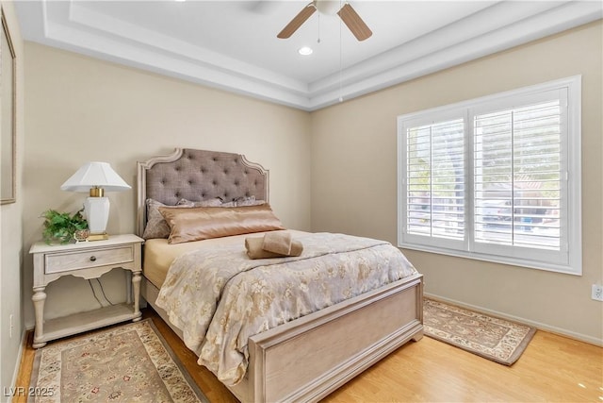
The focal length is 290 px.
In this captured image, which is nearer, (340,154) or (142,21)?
(142,21)

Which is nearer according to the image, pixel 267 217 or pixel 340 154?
pixel 267 217

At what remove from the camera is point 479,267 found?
2822mm

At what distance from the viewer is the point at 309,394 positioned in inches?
60.7

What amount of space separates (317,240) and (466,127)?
188cm

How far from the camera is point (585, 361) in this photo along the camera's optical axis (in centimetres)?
202

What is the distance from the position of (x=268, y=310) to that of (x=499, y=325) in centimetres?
224

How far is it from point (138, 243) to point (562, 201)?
139 inches

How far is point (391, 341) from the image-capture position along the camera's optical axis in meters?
2.07

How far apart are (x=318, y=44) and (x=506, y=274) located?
2881 mm

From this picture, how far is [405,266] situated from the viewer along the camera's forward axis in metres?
2.31

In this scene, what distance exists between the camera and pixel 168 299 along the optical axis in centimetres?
186

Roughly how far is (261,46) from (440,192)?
7.95ft

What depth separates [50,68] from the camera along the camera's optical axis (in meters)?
2.52

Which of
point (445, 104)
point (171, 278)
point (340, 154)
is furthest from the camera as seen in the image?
point (340, 154)

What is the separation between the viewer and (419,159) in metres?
3.23

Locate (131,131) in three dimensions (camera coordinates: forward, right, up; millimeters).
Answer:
(2934, -1702, 698)

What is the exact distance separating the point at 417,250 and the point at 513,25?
225 centimetres

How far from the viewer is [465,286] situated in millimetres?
2916

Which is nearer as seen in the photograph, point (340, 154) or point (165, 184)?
point (165, 184)

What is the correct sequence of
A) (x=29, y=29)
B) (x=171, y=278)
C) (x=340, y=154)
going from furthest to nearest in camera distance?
(x=340, y=154)
(x=29, y=29)
(x=171, y=278)

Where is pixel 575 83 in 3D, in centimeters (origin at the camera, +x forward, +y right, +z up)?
(228, 212, 91)

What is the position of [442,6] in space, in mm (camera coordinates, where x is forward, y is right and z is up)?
(2455, 1180, 1634)
